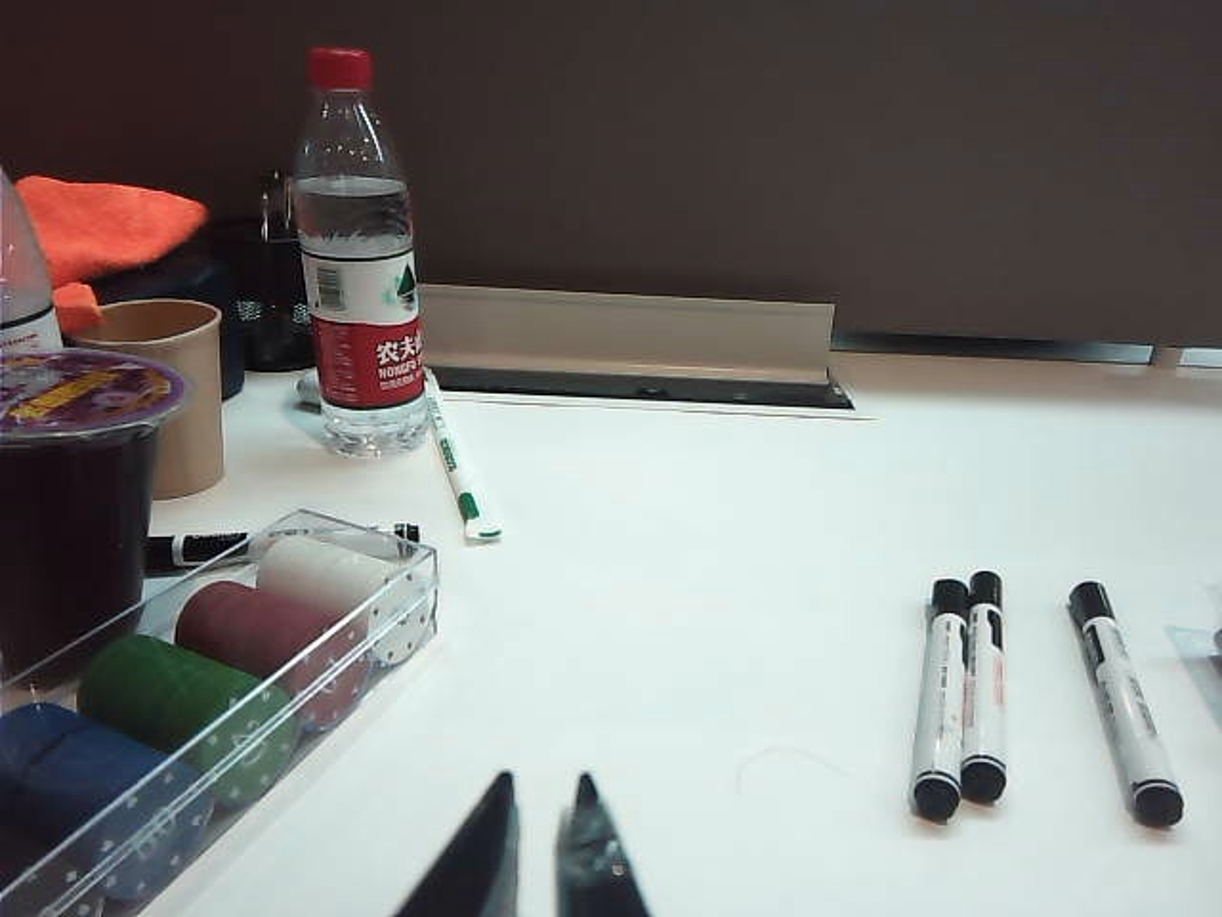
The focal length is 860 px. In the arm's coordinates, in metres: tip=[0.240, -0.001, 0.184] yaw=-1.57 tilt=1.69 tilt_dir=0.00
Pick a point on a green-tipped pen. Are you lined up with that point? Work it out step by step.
Green-tipped pen: pixel (455, 459)
Going straight down, the gripper lands: below the image
Error right in the image ≈ -0.098 m
Error up in the image ≈ 0.411 m
Image right, in the arm's axes = (cos(yaw), sin(yaw)) = (cos(-1.57), sin(-1.57)) = (0.001, -1.000)
Image up, in the arm's axes = (-sin(yaw), cos(yaw)) = (1.000, 0.001)
Move = error right × image right + error up × image up = -0.098 × (0.001, -1.000) + 0.411 × (1.000, 0.001) = (0.411, 0.098) m
Goal = tip + move = (0.240, -0.001) + (0.411, 0.098) = (0.651, 0.097) m
Length of the move = √(0.411² + 0.098²) = 0.423 m
Lined up (within 0.02 m)? 0.423 ≥ 0.02, so no
